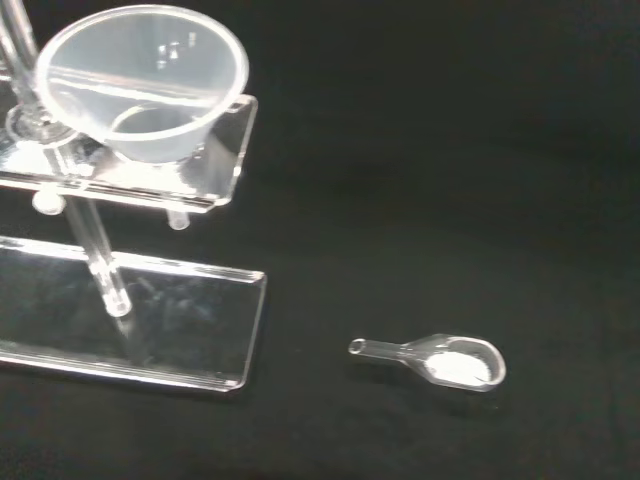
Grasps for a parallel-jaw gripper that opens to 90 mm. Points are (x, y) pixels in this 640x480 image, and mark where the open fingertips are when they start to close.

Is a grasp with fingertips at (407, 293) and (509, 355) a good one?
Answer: No

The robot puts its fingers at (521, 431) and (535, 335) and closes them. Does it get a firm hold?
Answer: No

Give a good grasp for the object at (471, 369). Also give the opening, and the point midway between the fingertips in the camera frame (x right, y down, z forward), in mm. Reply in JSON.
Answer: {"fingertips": [[404, 328], [509, 398]], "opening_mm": 85, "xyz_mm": [94, 86, 433]}

